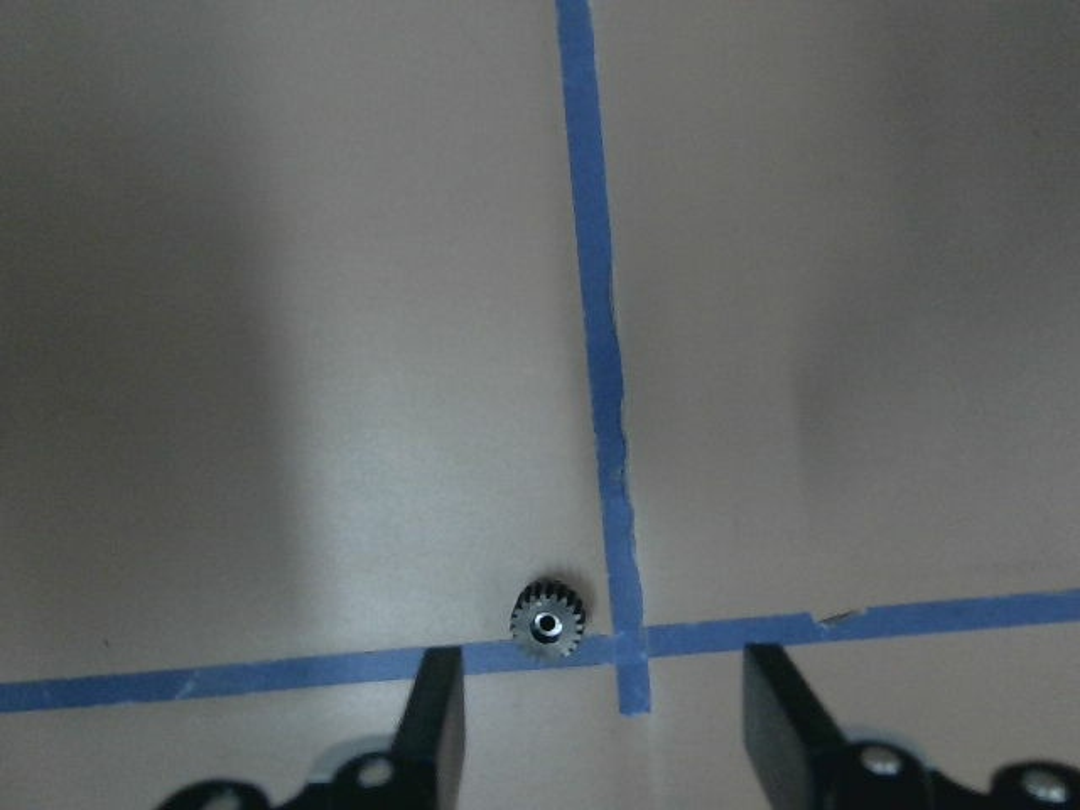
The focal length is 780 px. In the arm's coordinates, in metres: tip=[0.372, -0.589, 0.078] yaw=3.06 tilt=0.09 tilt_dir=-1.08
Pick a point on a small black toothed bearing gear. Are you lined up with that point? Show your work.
Small black toothed bearing gear: at (549, 611)
Where the gripper would land: (596, 587)
Gap right in the image ~ -0.014 m
Gap up in the image ~ -0.005 m
Image right, in the arm's axes = (cos(yaw), sin(yaw)) = (cos(3.06), sin(3.06)) = (-0.997, 0.082)
Image up, in the arm's axes = (-sin(yaw), cos(yaw)) = (-0.082, -0.997)
Move = gap right * image right + gap up * image up = -0.014 * (-0.997, 0.082) + (-0.005) * (-0.082, -0.997) = (0.014, 0.004) m
Goal = tip + move = (0.372, -0.589) + (0.014, 0.004) = (0.386, -0.585) m
Length of the move = sqrt(0.014**2 + 0.004**2) = 0.015 m
Lined up (within 0.02 m)? 0.015 < 0.02, so yes
